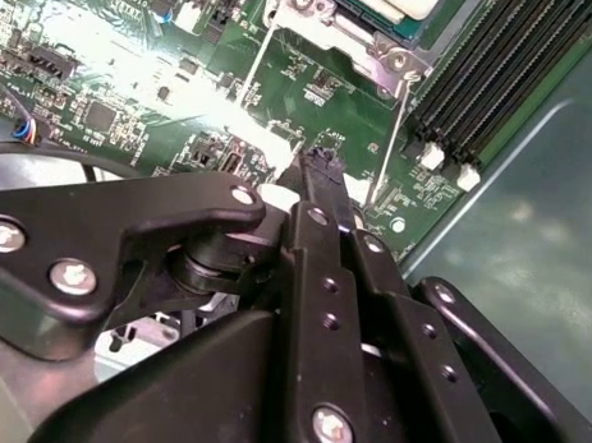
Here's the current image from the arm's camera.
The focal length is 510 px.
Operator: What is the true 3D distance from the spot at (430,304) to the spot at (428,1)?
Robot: 5.1 in
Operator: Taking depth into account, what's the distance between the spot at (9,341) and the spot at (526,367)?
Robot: 3.9 in
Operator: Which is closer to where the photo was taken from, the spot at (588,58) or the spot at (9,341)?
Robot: The spot at (9,341)
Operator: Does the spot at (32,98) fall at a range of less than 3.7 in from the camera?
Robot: No
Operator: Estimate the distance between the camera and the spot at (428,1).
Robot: 7.6 in
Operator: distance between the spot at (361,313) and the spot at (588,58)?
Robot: 6.9 in
